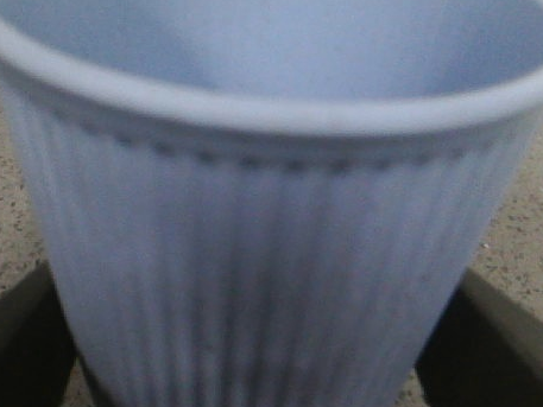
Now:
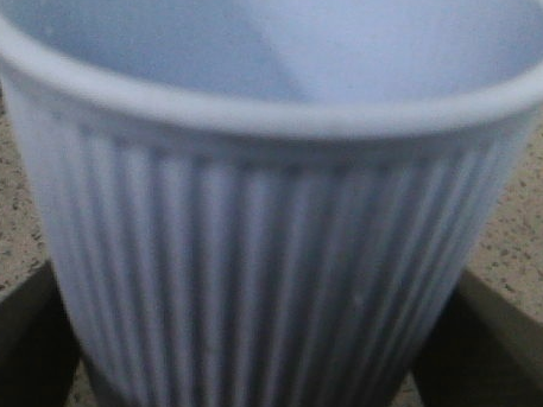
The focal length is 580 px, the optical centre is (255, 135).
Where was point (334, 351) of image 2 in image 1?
on the gripper
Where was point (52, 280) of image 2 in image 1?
on the gripper
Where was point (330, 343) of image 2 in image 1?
on the gripper
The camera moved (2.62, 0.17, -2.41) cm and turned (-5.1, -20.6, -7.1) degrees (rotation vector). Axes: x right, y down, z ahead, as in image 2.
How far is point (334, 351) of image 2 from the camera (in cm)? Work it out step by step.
Same point in image 1: it moves with the camera, so can't triangulate
Estimated depth ~ 7.2 cm
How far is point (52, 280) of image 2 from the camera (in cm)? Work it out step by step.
Same point in image 1: it moves with the camera, so can't triangulate
Estimated depth ~ 10.0 cm
